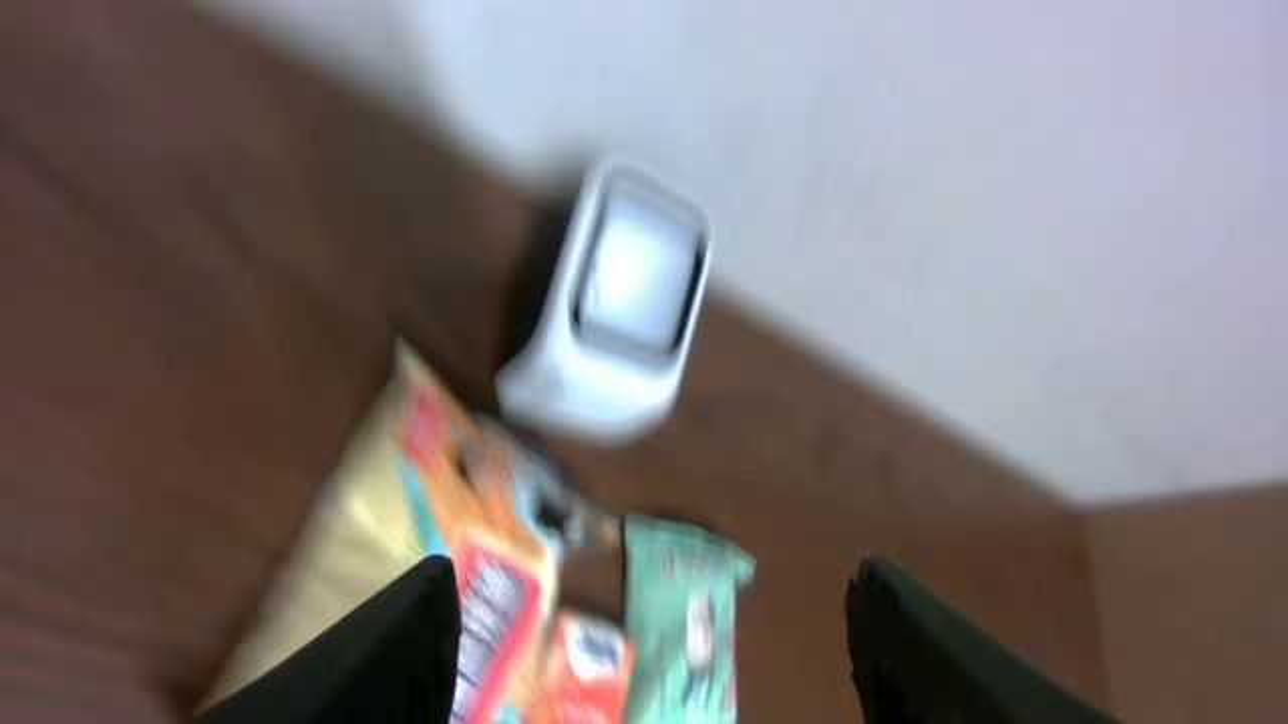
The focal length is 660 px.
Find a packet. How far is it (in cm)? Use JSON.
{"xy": [691, 570], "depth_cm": 37.0}
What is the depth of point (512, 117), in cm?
37.5
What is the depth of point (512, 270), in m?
0.388
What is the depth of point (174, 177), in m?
0.286
